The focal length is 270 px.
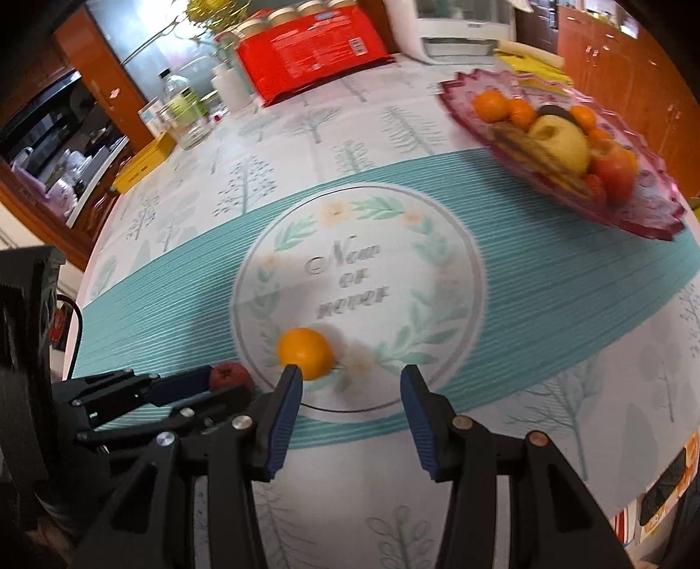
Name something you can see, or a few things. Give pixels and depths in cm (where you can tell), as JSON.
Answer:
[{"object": "yellow box", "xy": [145, 162], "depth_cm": 42.9}, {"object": "pink scalloped plate", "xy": [648, 210]}, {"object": "orange", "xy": [305, 352], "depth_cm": 15.2}, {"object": "red packet", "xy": [306, 48]}, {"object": "red fruit", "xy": [230, 375], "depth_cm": 15.7}]

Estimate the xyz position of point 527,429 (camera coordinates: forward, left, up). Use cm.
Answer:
(12.5, -11.0, -7.9)

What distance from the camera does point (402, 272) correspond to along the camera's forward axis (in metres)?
0.19

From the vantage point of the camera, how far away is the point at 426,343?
0.542ft

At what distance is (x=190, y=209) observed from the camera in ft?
0.99

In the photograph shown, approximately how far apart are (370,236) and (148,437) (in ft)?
0.66

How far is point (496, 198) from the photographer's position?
0.655ft

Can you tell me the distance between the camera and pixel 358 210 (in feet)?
0.74

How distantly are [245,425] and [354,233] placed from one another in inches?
6.83

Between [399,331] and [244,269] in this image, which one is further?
[244,269]

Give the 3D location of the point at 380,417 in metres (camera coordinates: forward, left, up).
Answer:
(0.152, -0.018, -0.071)

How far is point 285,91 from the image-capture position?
0.38m

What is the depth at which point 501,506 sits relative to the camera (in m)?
0.11

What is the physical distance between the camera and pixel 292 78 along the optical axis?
363mm

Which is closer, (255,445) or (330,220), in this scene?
(255,445)

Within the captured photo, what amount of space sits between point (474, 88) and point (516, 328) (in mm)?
262

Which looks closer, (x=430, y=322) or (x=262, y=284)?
(x=430, y=322)

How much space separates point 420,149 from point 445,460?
0.918ft
